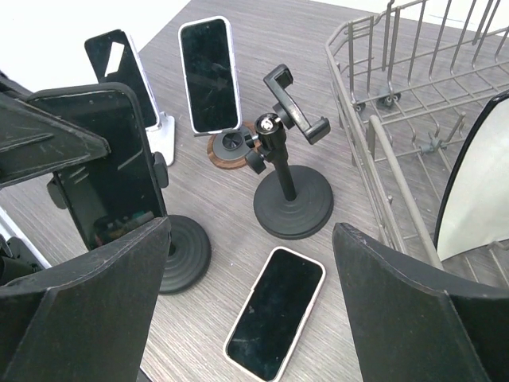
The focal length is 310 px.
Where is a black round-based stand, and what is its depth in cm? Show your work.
Pixel: (189, 255)
Edges: (183, 290), (192, 220)
Apparent size = √((192 - 183)² + (290 - 220)²) = 71 px
True size ≈ 9.9 cm
Depth = focal length × true size / apparent size = 310 × 9.9 / 71 = 43.2 cm
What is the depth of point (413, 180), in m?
0.415
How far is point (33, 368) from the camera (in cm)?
6.5
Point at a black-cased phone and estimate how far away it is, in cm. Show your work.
Pixel: (260, 344)
Edges: (245, 301), (302, 328)
Apparent size = √((302 - 245)² + (328 - 301)²) = 63 px
True size ≈ 7.5 cm
Depth = focal length × true size / apparent size = 310 × 7.5 / 63 = 36.9 cm
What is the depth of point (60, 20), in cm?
62.9
